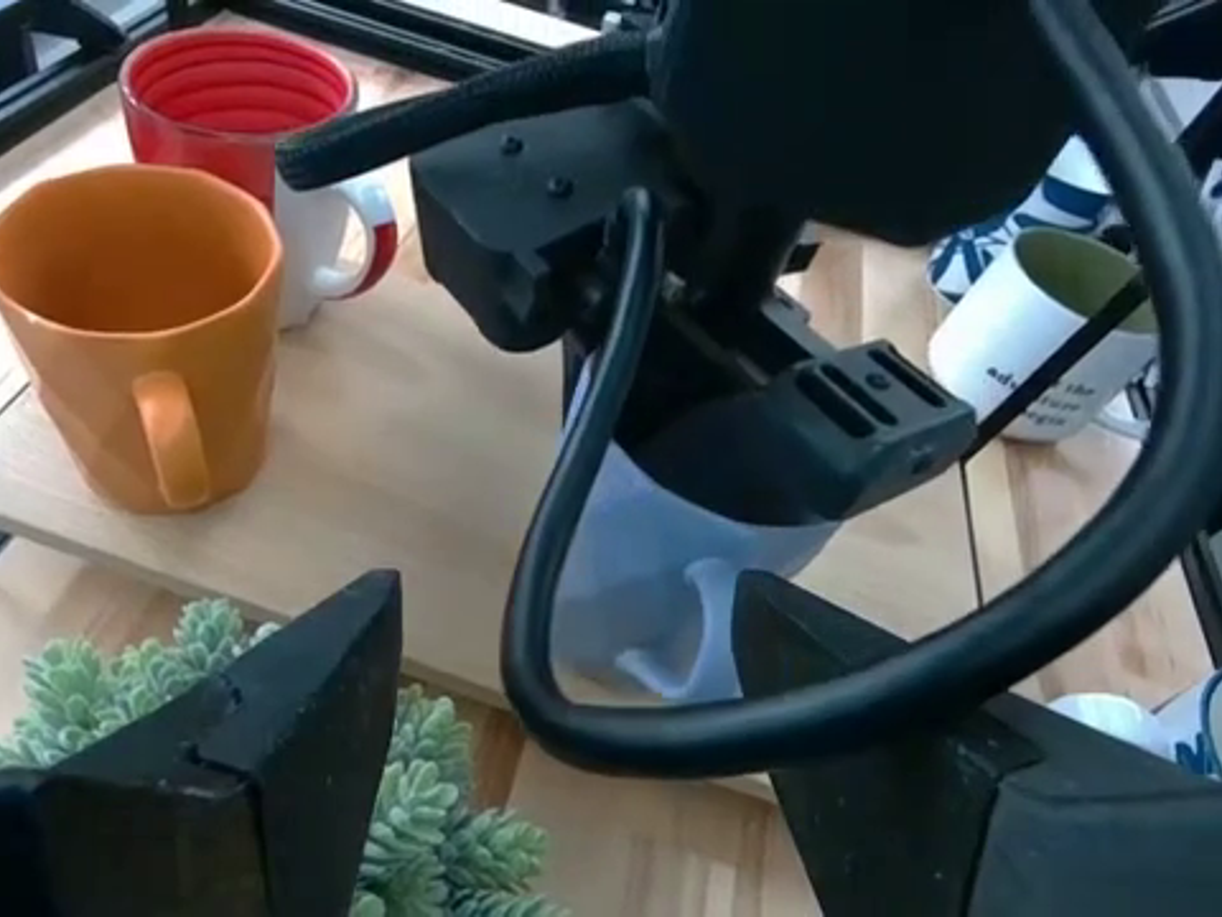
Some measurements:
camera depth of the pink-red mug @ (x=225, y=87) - 33.8 cm
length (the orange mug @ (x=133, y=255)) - 11.7 cm
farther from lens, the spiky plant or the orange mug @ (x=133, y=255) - the orange mug
